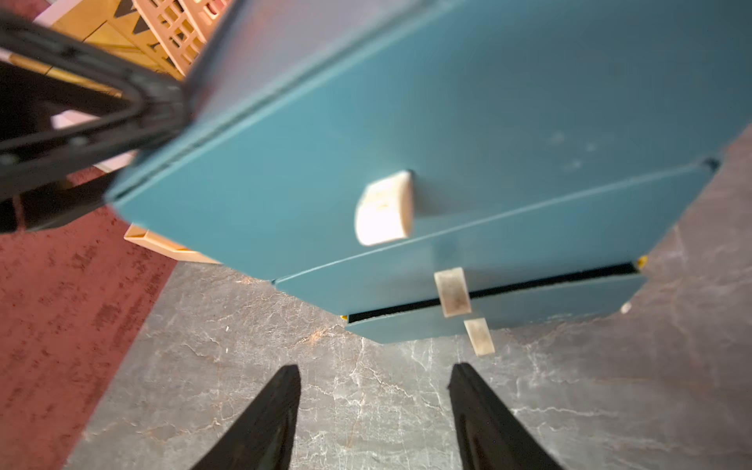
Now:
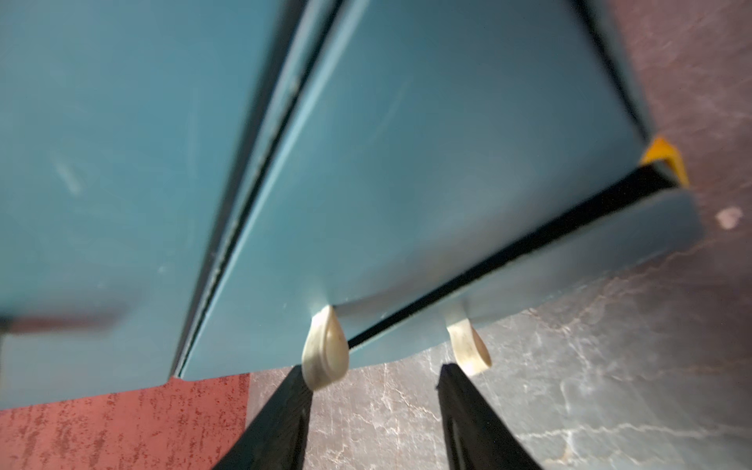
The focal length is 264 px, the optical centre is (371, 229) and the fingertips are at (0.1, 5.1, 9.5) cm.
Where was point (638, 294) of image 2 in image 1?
[575, 334]
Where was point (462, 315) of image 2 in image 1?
[481, 315]
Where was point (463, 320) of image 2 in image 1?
[481, 318]
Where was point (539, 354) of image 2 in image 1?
[506, 359]
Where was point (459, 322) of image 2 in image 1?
[477, 319]
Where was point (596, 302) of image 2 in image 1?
[550, 334]
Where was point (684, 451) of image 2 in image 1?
[580, 423]
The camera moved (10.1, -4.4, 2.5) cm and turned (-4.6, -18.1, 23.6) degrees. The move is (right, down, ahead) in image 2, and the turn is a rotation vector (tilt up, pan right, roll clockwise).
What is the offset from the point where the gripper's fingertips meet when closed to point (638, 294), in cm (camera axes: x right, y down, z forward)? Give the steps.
Same point in image 1: (575, 334)
Lens distortion: small
With the camera's turn undone = (575, 334) rotated by (4.6, 18.1, -23.6) degrees = (788, 203)
Disparity in x = 788 − 638 = 150 px
Pixels from centre = 788 − 371 = 417 px
Depth = (focal length × move right − pixels from centre × move ahead) ÷ disparity = (264 × 10.1 − 417 × 2.5) ÷ 150 = (2666.4 − 1042.5) ÷ 150 = 1623.9 ÷ 150 = 10.8 cm
Right of the camera ≈ 11.0 cm
Down from the camera ≈ 2.5 cm
Offset = (right, down, depth) − fingertips = (11.0, 2.5, 10.8) − (0.1, 5.1, 9.5) = (10.9, -2.6, 1.3) cm
Between the fingers? no
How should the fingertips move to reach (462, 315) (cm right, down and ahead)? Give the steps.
Same point in image 1: (481, 315)
Lens distortion: small
With the camera's turn undone = (481, 315) rotated by (4.6, 18.1, -23.6) degrees = (622, 229)
Disparity in x = 622 − 462 = 160 px
Pixels from centre = 622 − 371 = 251 px
Depth = (focal length × move right − pixels from centre × move ahead) ÷ disparity = (264 × 10.1 − 251 × 2.5) ÷ 160 = (2666.4 − 627.5) ÷ 160 = 2038.9 ÷ 160 = 12.7 cm
Right of the camera ≈ 4.4 cm
Down from the camera ≈ 3.9 cm
Offset = (right, down, depth) − fingertips = (4.4, 3.9, 12.7) − (0.1, 5.1, 9.5) = (4.3, -1.2, 3.2) cm
Between the fingers? no
